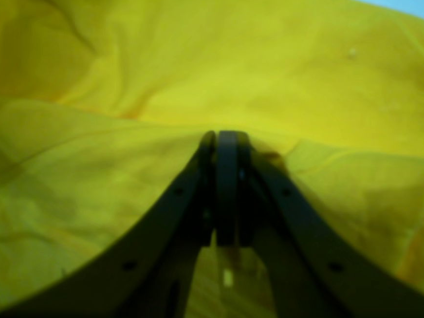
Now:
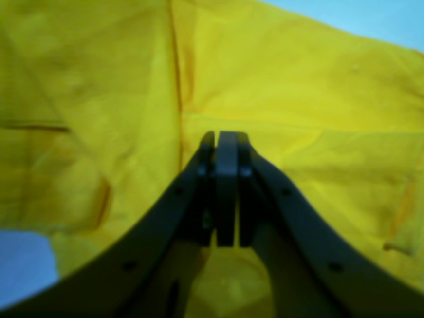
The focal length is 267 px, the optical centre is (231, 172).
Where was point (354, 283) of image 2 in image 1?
on the gripper
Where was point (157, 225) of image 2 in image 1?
on the gripper
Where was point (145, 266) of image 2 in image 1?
on the gripper
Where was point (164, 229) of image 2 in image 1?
on the gripper
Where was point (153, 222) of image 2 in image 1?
on the gripper
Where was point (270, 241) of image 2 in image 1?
on the gripper
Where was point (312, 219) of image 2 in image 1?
on the gripper
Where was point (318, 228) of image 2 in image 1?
on the gripper
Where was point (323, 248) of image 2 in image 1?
on the gripper
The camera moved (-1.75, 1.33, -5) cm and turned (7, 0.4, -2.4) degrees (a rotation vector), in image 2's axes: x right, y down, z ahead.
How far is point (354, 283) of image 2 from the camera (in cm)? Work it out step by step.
Same point in image 1: it moves with the camera, so can't triangulate
Estimated depth: about 5.4 cm
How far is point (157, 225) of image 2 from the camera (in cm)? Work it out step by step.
Same point in image 1: it moves with the camera, so can't triangulate
Estimated depth: about 7.0 cm
